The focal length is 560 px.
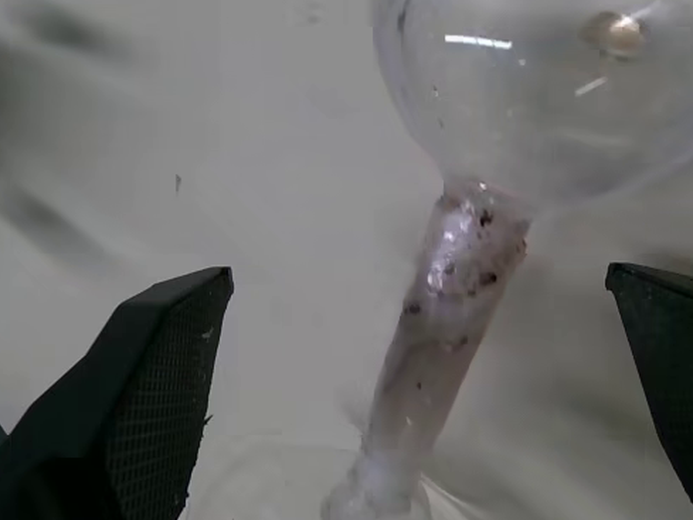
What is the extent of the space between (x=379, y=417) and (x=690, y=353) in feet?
0.24

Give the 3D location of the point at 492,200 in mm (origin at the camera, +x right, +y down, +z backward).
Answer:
(27, -11, -101)

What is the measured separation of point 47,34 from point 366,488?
24.9 centimetres

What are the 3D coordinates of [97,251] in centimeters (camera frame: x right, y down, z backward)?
(-10.7, -0.4, -24.4)

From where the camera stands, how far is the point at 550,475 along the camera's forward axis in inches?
5.05

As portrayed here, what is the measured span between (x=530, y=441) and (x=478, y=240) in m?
0.06

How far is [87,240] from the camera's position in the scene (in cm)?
24.8

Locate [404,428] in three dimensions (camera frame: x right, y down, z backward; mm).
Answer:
(13, 38, -129)

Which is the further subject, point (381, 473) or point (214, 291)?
point (381, 473)

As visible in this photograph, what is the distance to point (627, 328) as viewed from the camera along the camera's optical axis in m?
0.10

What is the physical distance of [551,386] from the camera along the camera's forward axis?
11.5cm

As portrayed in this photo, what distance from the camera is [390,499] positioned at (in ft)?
0.48

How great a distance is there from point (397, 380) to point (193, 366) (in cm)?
5.1

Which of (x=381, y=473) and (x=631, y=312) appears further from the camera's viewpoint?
(x=381, y=473)

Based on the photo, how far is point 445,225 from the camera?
0.10 metres

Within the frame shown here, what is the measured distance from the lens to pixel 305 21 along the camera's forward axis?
170 millimetres

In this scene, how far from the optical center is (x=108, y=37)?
234mm

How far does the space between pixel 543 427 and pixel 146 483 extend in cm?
8.7

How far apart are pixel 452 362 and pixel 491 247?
0.088ft

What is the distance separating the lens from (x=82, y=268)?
0.821 feet
